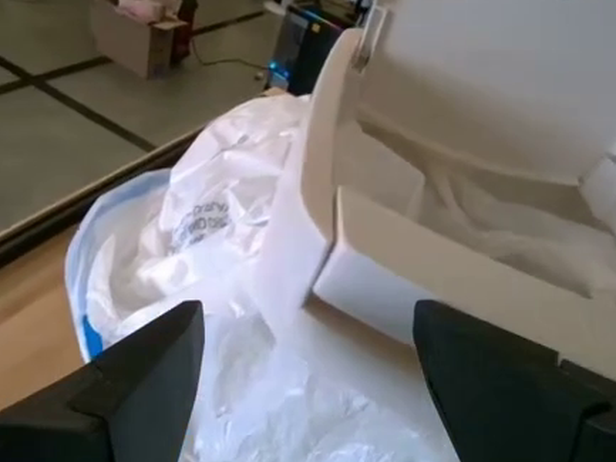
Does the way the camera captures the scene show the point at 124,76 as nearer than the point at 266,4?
Yes

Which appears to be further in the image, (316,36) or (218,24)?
(218,24)

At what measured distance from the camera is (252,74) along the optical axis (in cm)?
310.7

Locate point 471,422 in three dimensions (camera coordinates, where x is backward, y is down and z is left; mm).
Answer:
(-83, 34, -29)

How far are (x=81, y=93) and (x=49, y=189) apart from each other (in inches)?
32.19

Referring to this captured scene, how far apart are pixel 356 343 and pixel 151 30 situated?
105.92 inches

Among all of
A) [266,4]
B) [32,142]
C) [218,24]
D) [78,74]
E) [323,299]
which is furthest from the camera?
[266,4]

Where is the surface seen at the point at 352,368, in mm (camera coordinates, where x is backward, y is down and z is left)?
(-121, 36, -11)

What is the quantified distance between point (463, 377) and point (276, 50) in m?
2.926

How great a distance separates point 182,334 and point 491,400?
0.178 ft

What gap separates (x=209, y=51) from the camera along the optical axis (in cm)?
314.7

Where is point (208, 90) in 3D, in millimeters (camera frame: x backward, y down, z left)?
(-2725, -841, 599)

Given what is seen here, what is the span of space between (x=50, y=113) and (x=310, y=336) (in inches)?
92.24

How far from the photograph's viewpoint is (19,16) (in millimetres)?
2656

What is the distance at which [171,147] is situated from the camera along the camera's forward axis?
0.668m

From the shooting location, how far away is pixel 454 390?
8.8cm

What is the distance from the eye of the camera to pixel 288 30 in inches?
104.49

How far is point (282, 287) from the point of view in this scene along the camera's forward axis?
0.125 meters

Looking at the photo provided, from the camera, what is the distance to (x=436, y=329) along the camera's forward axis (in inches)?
3.76

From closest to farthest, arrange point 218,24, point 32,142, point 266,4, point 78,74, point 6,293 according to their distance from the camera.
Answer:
point 6,293
point 32,142
point 78,74
point 218,24
point 266,4

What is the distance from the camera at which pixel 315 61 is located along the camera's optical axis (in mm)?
2568

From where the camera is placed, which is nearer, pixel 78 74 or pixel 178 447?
pixel 178 447

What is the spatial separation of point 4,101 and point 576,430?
2481 millimetres
